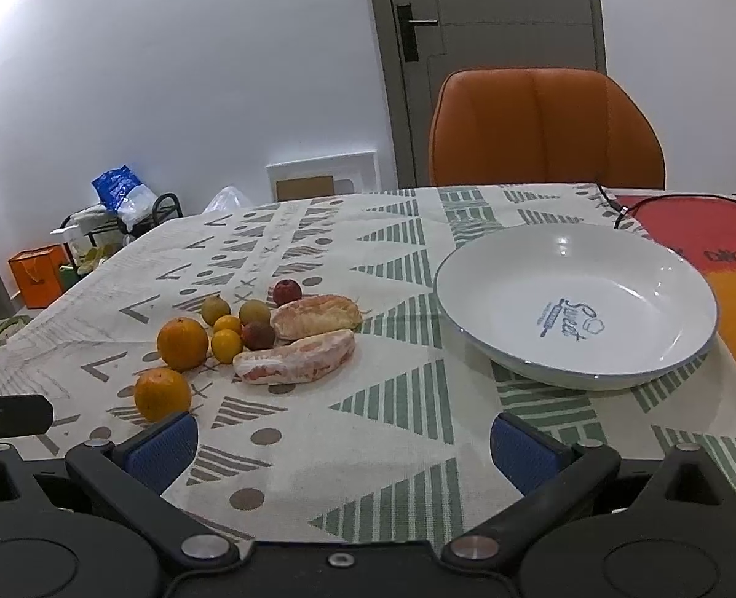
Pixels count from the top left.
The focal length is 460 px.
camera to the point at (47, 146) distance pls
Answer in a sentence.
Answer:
The z-distance from the camera to the point at (47, 146) is 1885 mm.
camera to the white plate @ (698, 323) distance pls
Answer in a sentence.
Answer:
The z-distance from the camera to the white plate @ (698, 323) is 244 mm.
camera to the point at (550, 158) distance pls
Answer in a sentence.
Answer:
The z-distance from the camera to the point at (550, 158) is 827 mm.
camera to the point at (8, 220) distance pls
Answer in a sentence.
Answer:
The z-distance from the camera to the point at (8, 220) is 2128 mm.
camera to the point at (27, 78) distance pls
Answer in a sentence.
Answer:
The z-distance from the camera to the point at (27, 78) is 1696 mm.
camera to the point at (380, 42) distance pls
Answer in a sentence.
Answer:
The z-distance from the camera to the point at (380, 42) is 1559 mm.
